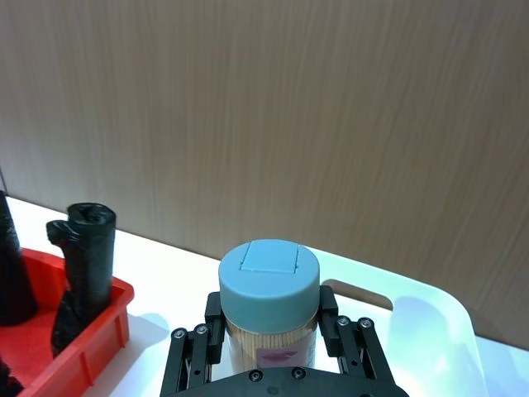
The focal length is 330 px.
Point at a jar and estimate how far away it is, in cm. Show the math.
Position in the image: (269, 277)
Edge pixels: (222, 307), (318, 302)
Apparent span = √((318 - 222)² + (307 - 302)²) = 96 px
Physical span ≈ 4.1 cm
Distance from the camera = focal length × physical span / apparent span = 330 × 4.1 / 96 = 14.1 cm
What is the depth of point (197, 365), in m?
0.122
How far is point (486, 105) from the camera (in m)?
0.315
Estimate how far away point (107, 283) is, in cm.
30.8
